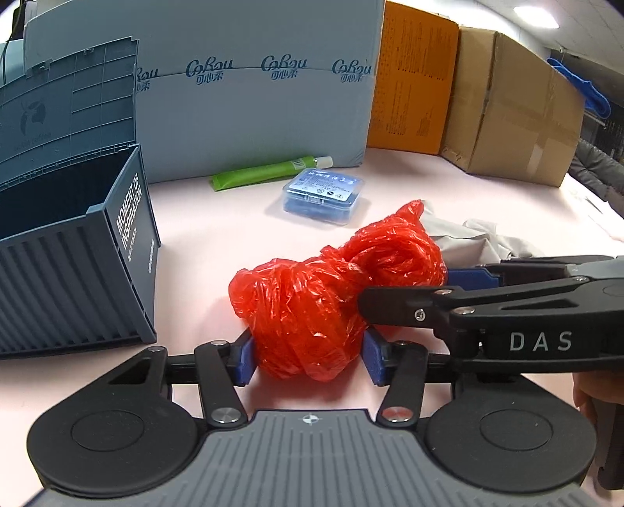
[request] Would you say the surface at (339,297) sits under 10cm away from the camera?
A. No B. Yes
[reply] A
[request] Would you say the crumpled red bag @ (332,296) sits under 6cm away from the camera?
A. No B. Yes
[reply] A
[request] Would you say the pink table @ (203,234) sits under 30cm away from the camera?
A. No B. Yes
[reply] B
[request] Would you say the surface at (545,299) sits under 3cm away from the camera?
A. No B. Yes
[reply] A
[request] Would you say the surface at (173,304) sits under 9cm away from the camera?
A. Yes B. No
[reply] B
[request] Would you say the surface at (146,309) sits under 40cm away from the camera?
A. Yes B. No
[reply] A
